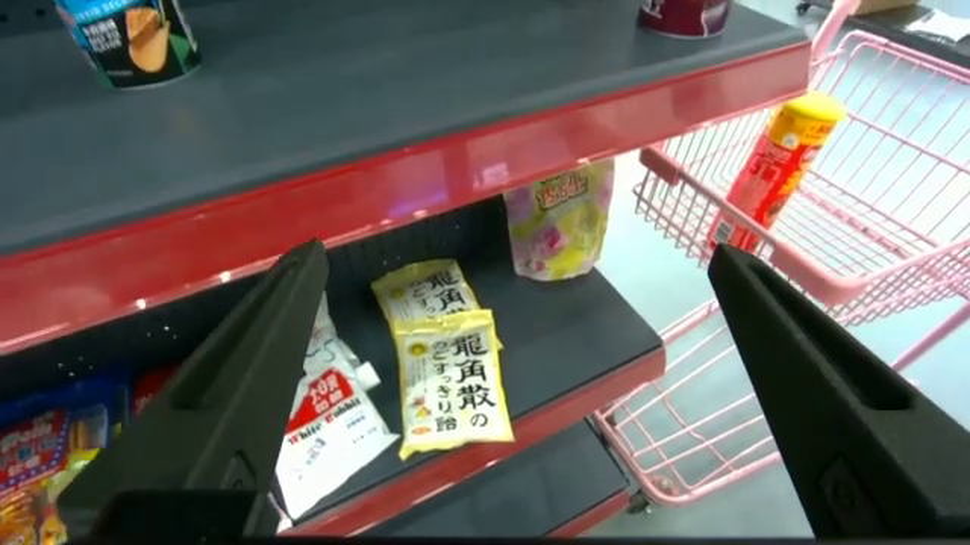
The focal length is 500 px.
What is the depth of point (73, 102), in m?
0.319
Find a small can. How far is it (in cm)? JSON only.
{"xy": [773, 152], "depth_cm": 56.7}
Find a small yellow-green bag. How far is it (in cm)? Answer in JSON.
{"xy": [560, 220], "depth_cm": 71.0}
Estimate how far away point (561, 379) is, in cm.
64.6
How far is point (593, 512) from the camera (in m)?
0.926
